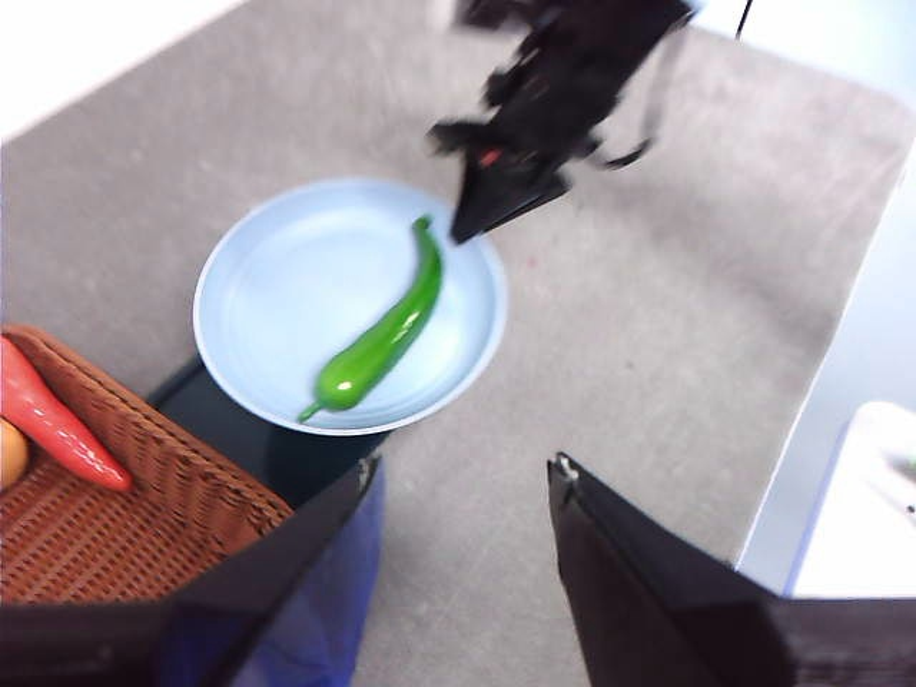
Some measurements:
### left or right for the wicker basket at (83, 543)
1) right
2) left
2

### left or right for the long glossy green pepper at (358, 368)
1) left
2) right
1

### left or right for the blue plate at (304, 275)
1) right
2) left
2

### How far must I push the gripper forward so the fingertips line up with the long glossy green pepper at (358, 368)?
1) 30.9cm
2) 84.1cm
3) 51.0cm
1

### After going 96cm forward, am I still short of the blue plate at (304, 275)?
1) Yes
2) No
2

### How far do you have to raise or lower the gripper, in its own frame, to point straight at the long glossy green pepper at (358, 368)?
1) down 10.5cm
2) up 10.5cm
1

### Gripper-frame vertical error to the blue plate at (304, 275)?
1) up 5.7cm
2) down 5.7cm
2

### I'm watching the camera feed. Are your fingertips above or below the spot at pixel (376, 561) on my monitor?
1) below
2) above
2

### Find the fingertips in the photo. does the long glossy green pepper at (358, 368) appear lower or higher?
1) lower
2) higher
2

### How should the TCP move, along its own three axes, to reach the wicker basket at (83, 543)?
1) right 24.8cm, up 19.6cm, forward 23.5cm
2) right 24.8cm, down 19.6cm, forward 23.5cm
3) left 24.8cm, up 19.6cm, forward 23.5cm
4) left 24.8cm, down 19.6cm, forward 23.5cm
4

